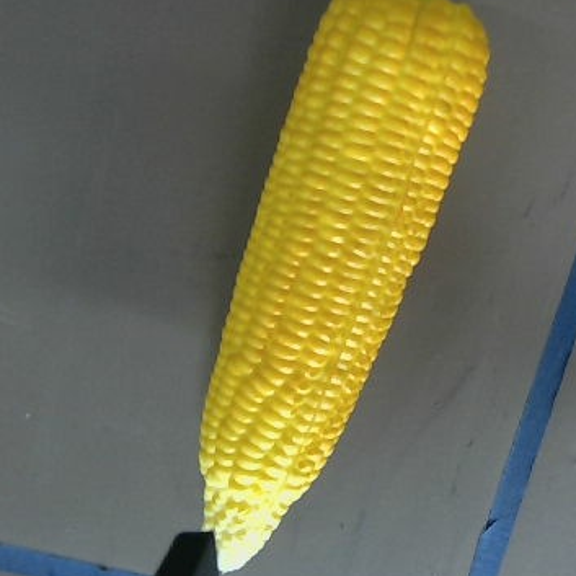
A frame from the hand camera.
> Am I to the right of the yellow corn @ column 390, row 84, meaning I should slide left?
yes
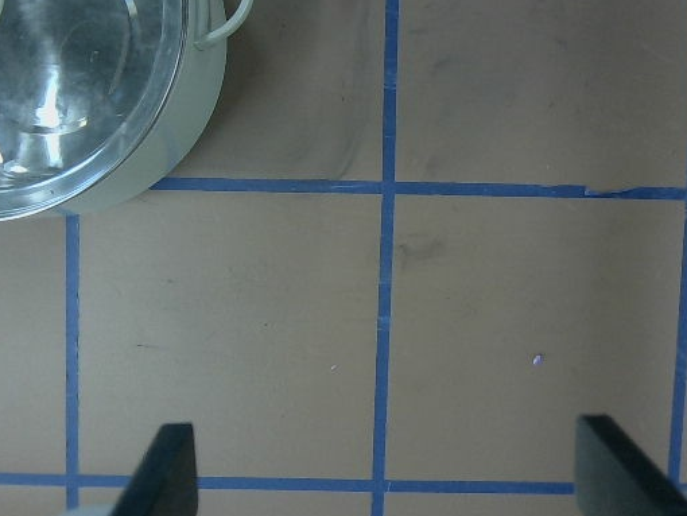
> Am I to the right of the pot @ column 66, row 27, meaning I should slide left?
yes
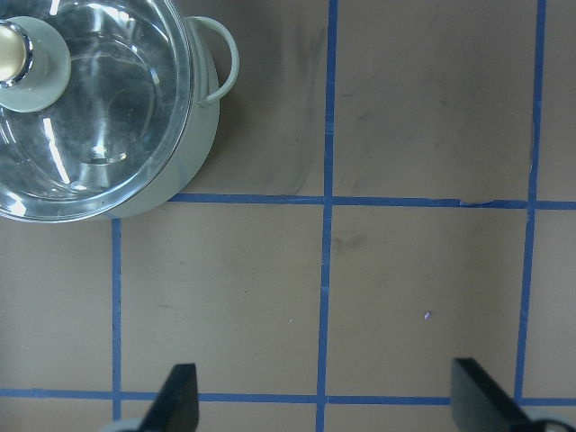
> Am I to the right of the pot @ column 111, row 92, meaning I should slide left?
yes
